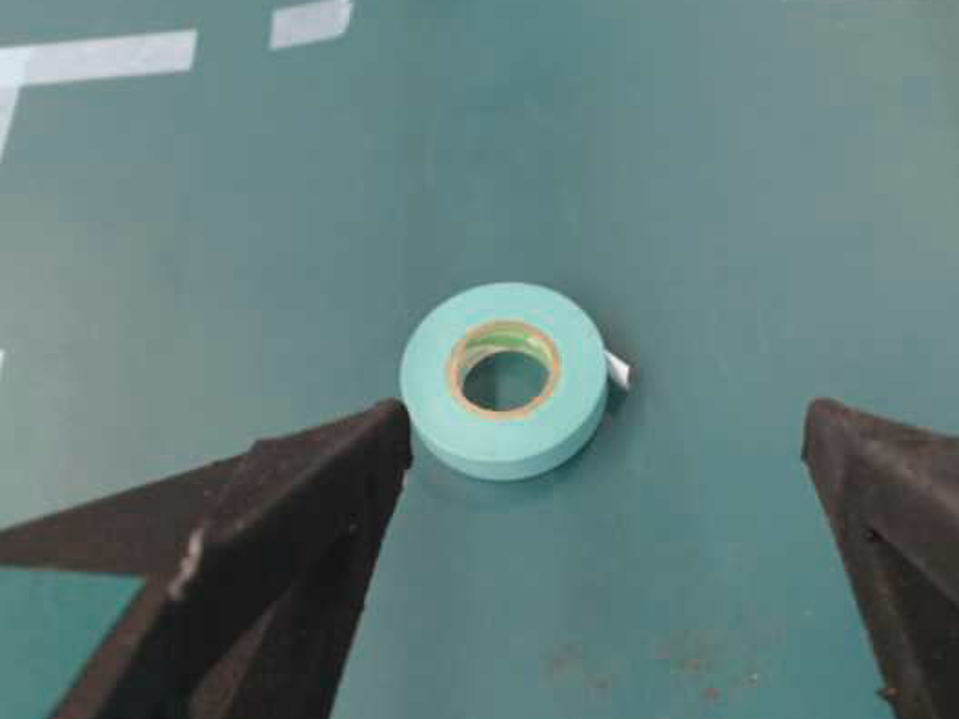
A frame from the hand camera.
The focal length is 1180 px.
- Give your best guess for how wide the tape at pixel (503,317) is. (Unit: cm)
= 5.2
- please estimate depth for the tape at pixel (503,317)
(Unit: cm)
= 31.1
